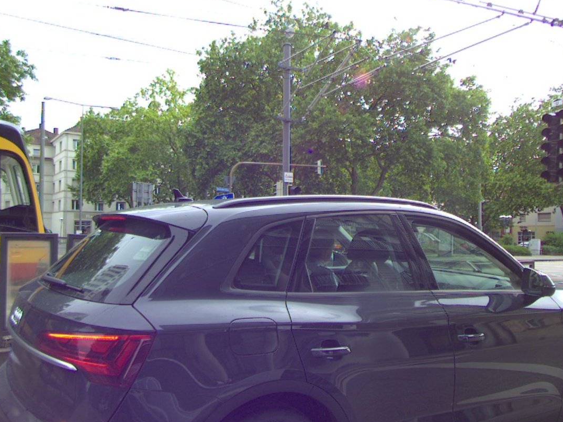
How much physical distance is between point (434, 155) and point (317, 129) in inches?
342

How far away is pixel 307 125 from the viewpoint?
37647mm

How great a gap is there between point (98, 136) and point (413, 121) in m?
38.9

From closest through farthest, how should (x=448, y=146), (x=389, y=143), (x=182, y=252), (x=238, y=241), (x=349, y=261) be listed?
(x=182, y=252), (x=238, y=241), (x=349, y=261), (x=389, y=143), (x=448, y=146)

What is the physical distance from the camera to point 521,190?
75256 mm

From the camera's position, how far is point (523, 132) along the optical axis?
242 ft

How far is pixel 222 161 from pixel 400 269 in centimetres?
5033

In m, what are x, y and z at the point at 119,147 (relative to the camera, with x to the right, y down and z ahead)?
(-16.71, -6.28, 51.86)

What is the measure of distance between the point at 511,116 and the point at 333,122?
48.3 m

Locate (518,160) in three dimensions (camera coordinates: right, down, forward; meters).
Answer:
(35.72, -7.27, 81.78)

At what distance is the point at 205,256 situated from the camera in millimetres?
2155

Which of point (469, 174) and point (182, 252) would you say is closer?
point (182, 252)

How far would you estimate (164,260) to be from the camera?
6.86 feet

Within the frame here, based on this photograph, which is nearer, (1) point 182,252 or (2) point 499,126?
(1) point 182,252

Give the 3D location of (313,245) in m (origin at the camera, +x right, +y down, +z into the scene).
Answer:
(0.22, 0.24, 3.72)

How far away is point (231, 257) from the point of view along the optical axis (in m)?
2.19

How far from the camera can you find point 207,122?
46.7 metres

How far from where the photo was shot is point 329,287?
11.2ft

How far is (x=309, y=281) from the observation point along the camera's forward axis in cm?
364

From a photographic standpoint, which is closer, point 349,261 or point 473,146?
point 349,261

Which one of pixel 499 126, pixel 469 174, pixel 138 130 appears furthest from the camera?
pixel 499 126

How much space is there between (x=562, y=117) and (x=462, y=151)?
128ft

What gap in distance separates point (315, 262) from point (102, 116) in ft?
215
